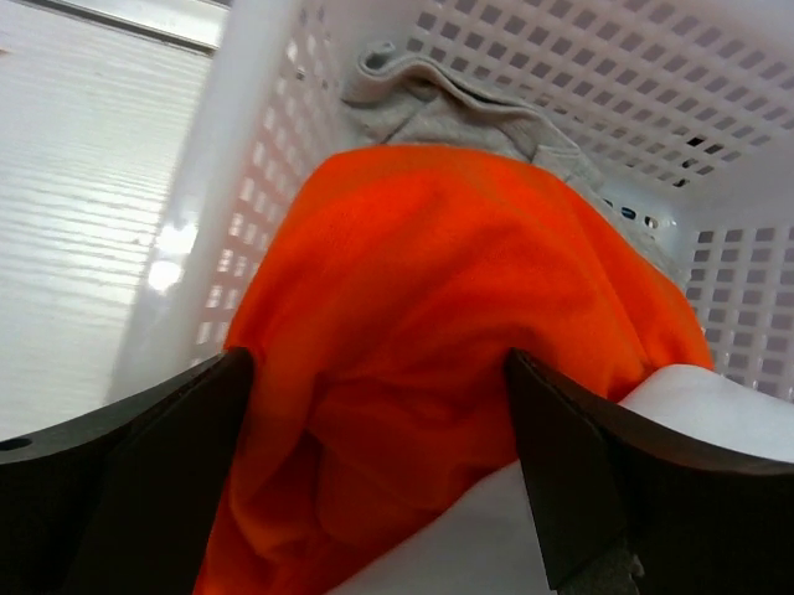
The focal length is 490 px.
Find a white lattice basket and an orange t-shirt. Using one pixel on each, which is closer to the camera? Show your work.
White lattice basket: at (596, 74), depth ≈ 19.6 cm
Orange t-shirt: at (447, 249), depth ≈ 13.6 cm
Compare the depths: 13.6 < 19.6
Answer: orange t-shirt
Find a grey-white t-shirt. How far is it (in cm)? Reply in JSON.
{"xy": [434, 104], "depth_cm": 21.1}
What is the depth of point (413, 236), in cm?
13.6
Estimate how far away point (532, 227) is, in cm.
14.4
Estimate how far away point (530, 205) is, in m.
0.159
